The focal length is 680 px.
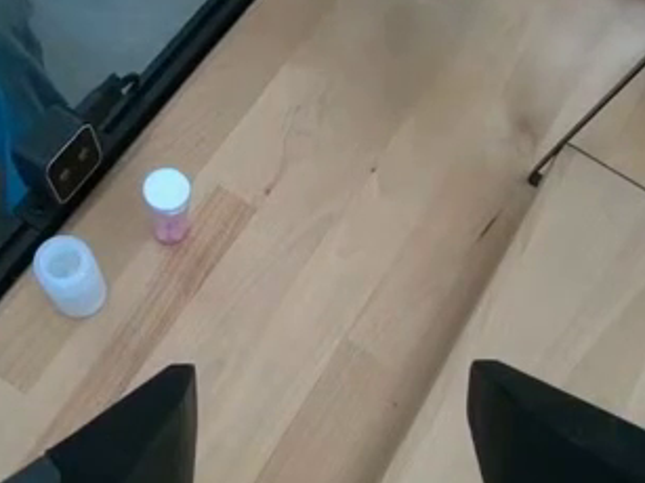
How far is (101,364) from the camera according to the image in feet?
1.332

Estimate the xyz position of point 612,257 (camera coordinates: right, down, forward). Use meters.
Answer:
(0.181, 0.010, 0.440)

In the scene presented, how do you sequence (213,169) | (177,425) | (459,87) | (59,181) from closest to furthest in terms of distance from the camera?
1. (177,425)
2. (59,181)
3. (213,169)
4. (459,87)

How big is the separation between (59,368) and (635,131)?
0.446m

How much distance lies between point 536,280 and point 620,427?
355 mm

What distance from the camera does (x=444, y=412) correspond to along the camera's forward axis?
38.5 centimetres

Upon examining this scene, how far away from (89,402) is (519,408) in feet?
1.162

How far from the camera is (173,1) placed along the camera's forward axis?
144.2cm

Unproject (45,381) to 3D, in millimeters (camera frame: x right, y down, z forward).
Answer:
(-167, 84, 397)

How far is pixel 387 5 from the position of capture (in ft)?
1.779

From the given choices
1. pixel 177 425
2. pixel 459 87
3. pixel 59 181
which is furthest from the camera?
pixel 459 87

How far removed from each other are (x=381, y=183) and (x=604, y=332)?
17.2 cm

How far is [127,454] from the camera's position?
0.234ft

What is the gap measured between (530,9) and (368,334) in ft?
0.994

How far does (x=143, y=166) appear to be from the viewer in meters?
0.460

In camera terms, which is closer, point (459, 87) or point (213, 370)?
point (213, 370)

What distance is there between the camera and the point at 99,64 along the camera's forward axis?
1364 mm

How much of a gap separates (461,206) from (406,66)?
0.386 feet

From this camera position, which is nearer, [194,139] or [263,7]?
[194,139]

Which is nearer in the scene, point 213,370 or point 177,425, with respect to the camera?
point 177,425

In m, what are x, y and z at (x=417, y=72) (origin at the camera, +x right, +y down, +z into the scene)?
(0.069, -0.125, 0.523)

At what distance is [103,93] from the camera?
1.409 ft

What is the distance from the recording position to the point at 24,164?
0.393 metres
